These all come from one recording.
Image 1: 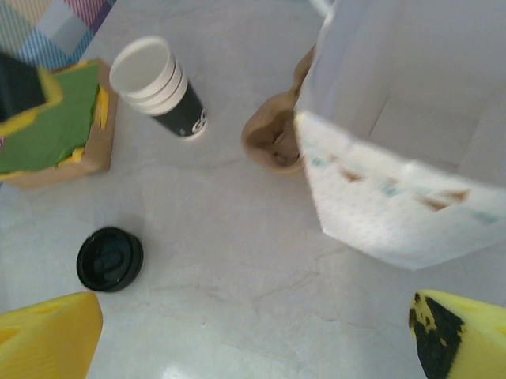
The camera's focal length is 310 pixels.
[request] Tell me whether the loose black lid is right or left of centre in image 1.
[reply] left
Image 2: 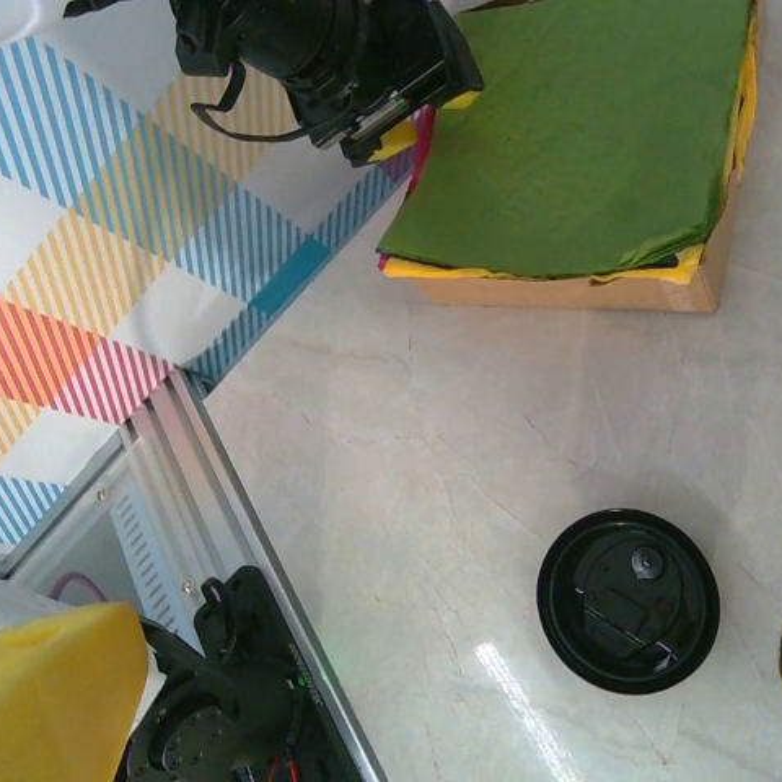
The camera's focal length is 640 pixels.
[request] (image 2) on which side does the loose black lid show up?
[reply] right
